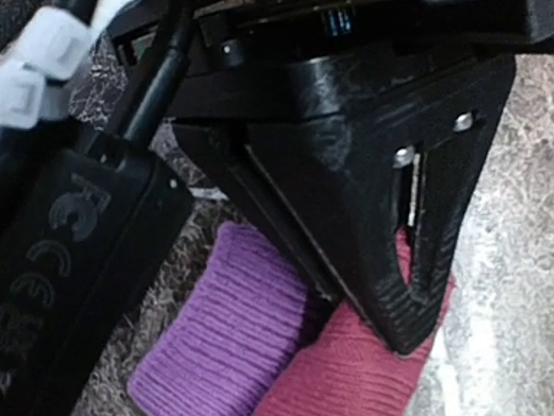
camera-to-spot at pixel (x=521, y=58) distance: 19.3 centimeters
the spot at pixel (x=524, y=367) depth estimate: 14.6 centimeters
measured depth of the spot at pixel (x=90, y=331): 6.0 centimeters
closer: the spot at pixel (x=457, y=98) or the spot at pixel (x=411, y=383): the spot at pixel (x=457, y=98)
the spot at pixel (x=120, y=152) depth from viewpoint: 6.1 centimeters
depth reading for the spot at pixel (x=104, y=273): 6.0 centimeters
